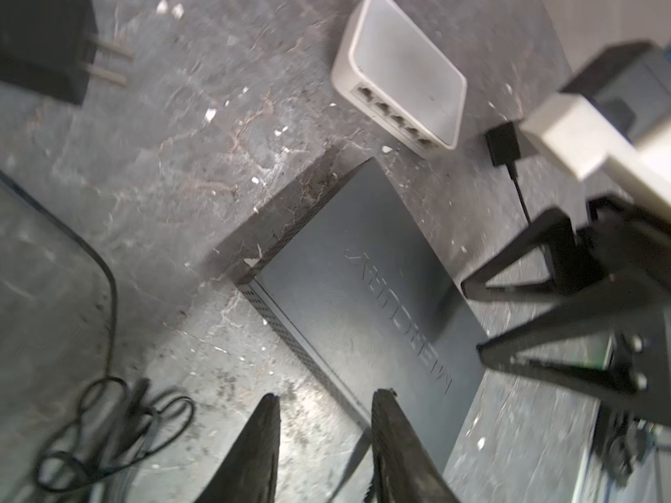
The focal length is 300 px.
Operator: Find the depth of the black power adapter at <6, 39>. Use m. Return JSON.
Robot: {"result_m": 0.09}
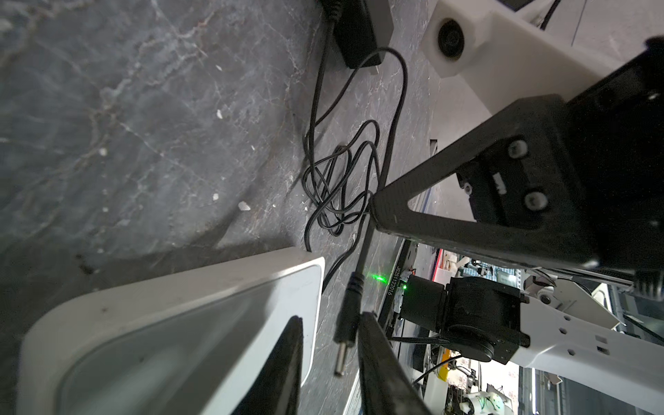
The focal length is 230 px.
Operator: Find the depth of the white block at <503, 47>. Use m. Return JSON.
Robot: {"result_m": 0.12}
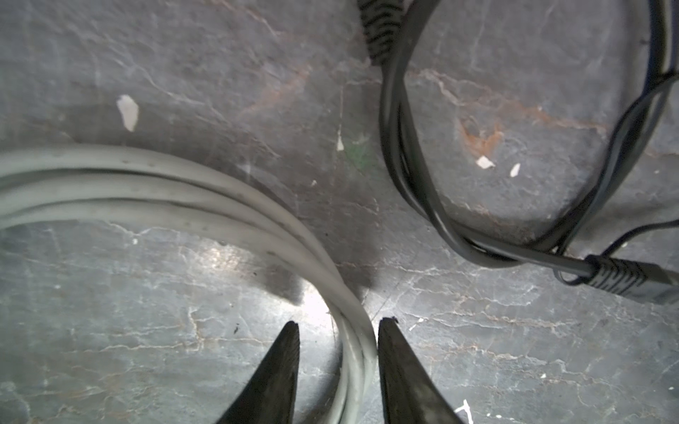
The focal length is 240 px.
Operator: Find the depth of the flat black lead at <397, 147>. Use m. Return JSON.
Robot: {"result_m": 0.08}
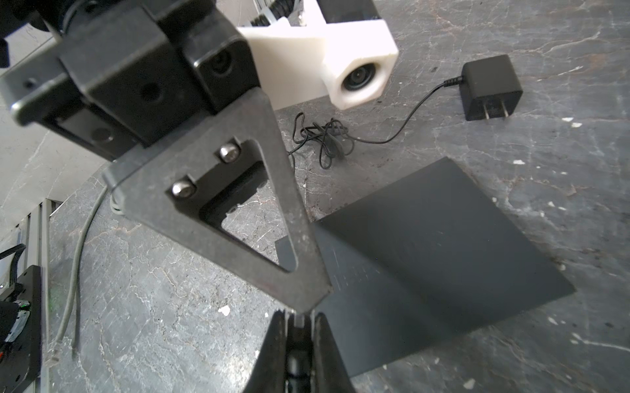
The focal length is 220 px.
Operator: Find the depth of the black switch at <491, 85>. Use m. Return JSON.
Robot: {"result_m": 0.19}
